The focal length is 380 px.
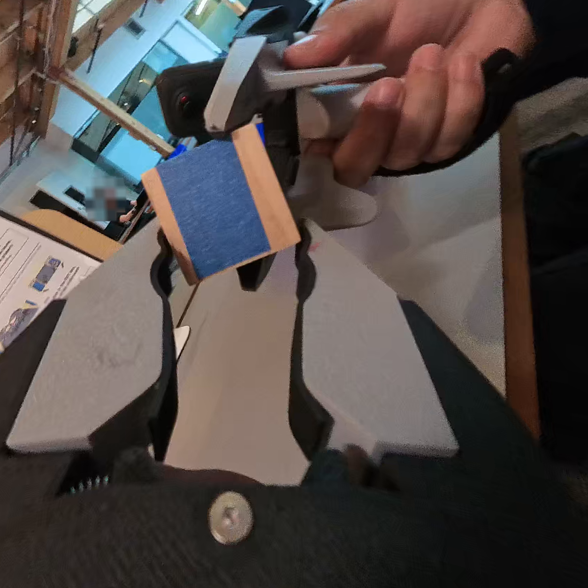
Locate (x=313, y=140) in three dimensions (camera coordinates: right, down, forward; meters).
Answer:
(0.009, -0.086, 0.203)

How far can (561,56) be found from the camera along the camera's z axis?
0.201 m

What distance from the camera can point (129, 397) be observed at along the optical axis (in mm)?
67

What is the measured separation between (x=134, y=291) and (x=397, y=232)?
0.309 m

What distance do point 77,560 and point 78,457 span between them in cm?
1.7

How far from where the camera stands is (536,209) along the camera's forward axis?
2.949 ft

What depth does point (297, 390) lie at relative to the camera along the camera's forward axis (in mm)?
76

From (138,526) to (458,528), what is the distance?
0.043m

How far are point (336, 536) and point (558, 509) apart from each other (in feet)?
0.112

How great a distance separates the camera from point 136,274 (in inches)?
3.74

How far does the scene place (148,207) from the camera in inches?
165.78

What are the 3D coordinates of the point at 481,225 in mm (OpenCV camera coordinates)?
(131, -53, 296)

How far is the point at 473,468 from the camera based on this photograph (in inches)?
2.67

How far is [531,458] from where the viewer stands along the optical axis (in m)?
0.071

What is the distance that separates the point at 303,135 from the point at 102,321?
16.0 centimetres

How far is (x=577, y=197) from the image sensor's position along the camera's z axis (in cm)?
88.5

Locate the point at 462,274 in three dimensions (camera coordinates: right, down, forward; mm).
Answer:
(113, -17, 285)
